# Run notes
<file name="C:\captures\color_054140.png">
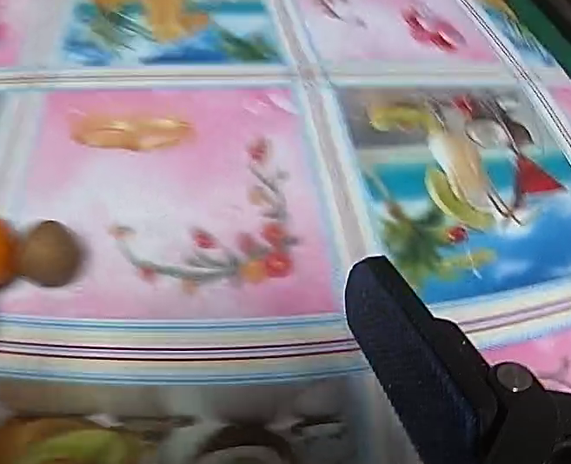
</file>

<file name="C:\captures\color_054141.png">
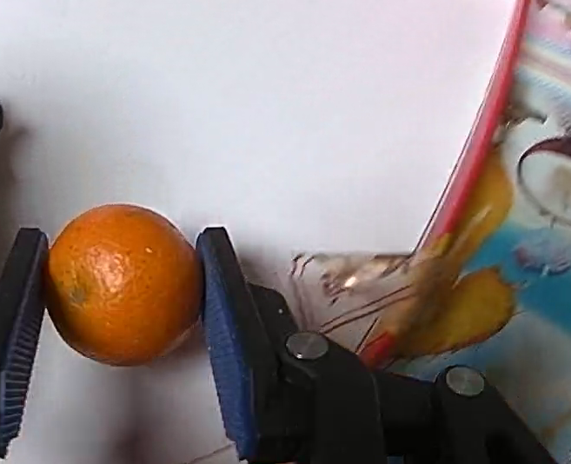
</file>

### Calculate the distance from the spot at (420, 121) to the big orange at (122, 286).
About 9.4 centimeters.

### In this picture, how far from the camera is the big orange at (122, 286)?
About 10.1 centimeters.

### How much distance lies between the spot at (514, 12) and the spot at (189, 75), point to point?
About 11.4 centimeters.

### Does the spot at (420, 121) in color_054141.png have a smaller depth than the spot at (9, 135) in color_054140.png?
Yes.

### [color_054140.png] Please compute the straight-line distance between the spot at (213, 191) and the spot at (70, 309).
About 7.2 centimeters.

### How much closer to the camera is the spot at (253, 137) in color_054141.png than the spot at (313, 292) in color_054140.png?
3.5 centimeters.

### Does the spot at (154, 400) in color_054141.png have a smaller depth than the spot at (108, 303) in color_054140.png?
Yes.

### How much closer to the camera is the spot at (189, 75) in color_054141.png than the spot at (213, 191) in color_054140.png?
4.3 centimeters.

